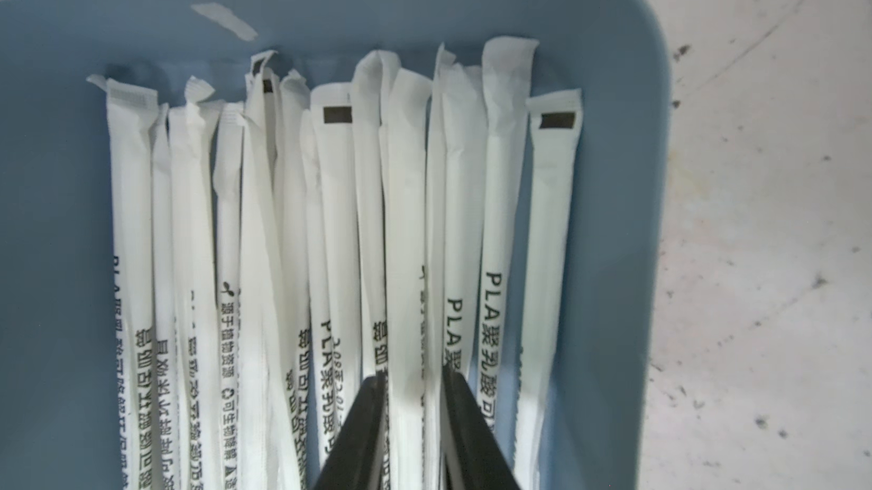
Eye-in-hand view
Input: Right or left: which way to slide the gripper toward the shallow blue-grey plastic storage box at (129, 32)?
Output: left
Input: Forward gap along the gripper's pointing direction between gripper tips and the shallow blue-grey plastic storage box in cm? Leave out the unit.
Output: 6.1
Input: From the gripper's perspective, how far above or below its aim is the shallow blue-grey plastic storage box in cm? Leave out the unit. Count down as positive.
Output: -8.0
